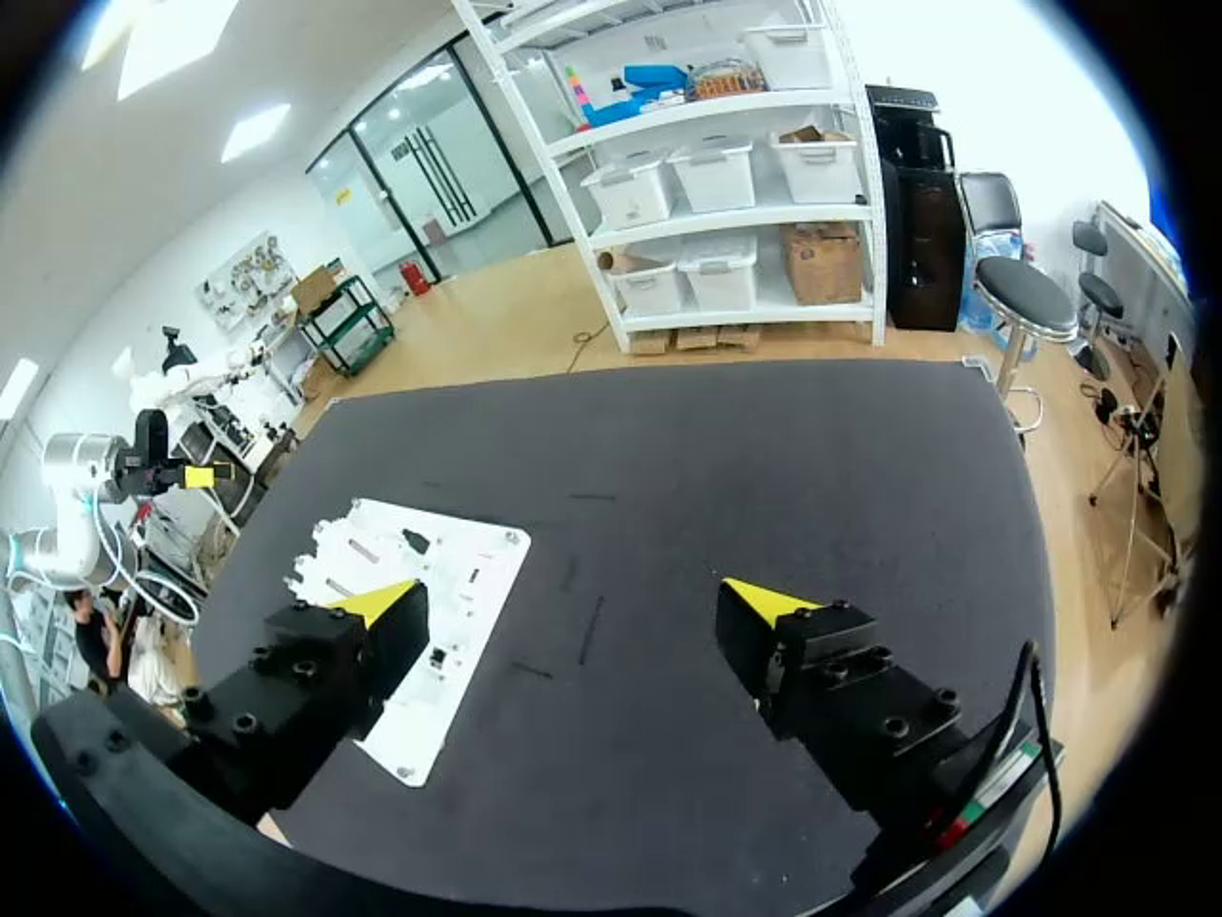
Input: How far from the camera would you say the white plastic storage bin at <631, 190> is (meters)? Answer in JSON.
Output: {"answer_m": 1.161}
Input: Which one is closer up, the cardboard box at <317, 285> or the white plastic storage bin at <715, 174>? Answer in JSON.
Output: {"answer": "white plastic storage bin"}
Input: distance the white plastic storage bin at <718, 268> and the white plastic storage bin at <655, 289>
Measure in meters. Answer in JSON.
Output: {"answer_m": 0.268}
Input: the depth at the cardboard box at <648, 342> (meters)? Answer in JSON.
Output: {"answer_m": 1.667}
